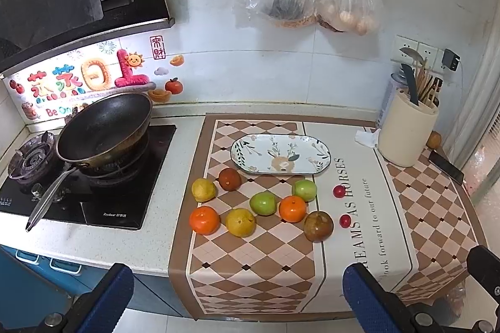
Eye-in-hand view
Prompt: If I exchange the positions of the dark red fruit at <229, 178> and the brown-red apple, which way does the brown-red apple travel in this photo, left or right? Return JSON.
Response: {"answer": "left"}

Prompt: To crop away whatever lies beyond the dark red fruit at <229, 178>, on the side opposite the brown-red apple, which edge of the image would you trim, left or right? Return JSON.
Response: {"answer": "left"}

